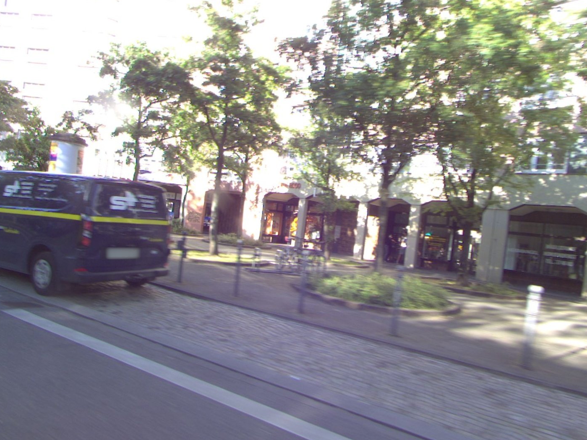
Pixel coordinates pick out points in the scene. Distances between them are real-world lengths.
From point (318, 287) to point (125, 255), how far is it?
433cm

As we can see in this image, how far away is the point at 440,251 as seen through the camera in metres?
22.6

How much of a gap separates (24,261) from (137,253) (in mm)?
1810

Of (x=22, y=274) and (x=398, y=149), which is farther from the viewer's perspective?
(x=398, y=149)

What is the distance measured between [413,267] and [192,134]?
12223mm

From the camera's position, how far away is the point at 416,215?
2082cm

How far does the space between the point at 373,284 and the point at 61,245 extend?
603cm

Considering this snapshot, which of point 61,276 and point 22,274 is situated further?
point 22,274

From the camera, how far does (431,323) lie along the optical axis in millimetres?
7693

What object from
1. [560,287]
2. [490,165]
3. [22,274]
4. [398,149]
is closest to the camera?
[22,274]

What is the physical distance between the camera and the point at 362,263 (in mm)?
21428

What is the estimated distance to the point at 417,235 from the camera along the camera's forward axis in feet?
68.1

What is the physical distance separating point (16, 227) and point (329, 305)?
18.6ft

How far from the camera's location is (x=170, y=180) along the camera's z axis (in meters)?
31.8

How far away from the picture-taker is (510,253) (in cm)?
2032

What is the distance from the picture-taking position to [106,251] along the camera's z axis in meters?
6.49

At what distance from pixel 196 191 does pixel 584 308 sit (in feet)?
82.6

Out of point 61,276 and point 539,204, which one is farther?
point 539,204

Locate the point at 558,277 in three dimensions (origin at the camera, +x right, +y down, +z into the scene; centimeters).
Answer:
(1191, 251, 1844)

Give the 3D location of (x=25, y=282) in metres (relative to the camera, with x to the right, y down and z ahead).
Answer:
(-4.77, 1.08, 7.41)

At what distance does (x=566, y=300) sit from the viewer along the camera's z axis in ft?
49.4

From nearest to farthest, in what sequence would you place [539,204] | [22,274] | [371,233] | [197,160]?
[22,274] → [539,204] → [197,160] → [371,233]

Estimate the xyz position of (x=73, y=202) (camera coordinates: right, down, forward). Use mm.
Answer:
(-3377, -255, 6413)
